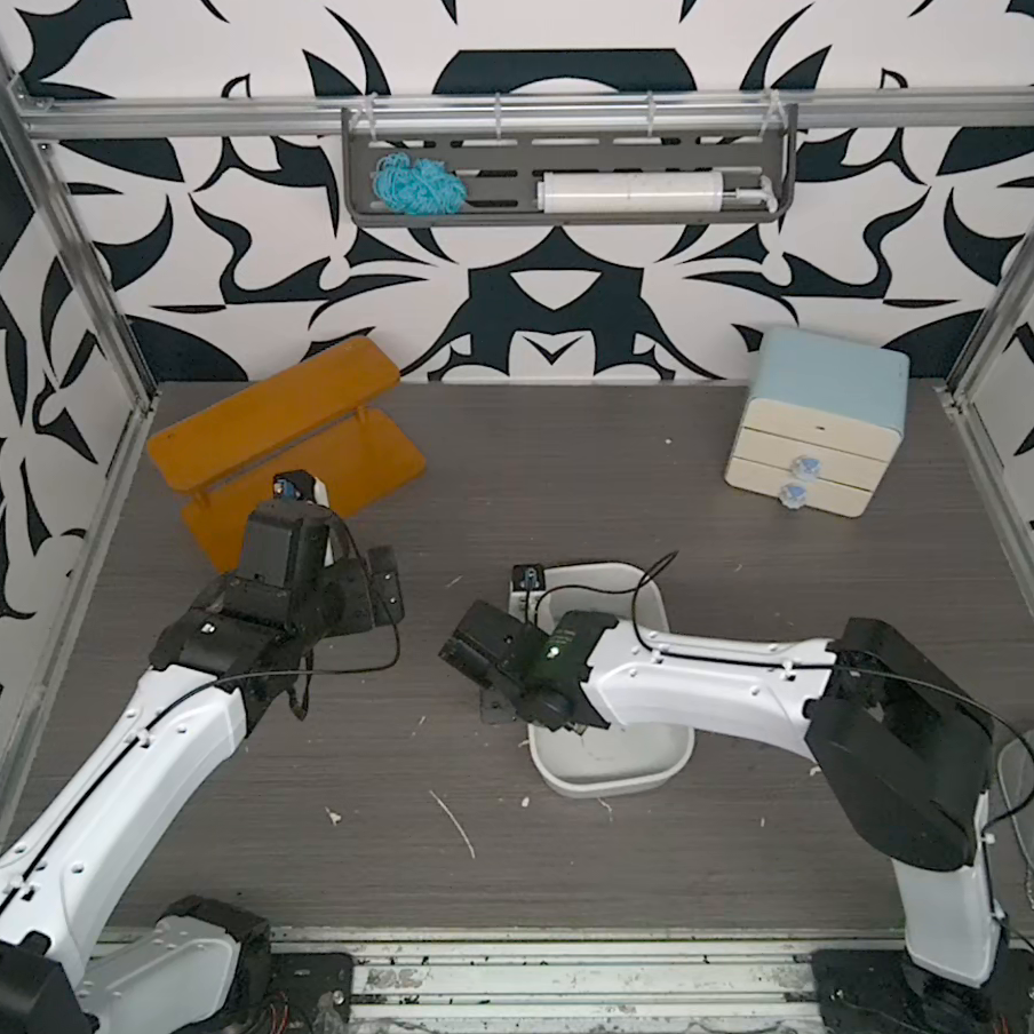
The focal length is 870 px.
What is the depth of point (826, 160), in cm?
100.0
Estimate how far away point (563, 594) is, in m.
0.820
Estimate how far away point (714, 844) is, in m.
0.841
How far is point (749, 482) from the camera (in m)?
1.071
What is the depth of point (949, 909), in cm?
57.0
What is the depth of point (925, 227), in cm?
107.1
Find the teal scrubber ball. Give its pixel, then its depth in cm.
(404, 181), 92.1 cm
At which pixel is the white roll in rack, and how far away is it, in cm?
(556, 192), 91.7 cm
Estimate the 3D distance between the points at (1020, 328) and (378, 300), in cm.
85.0
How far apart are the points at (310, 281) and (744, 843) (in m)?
0.829
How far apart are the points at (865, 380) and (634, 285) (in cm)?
31.5
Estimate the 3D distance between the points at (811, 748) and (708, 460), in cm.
66.5
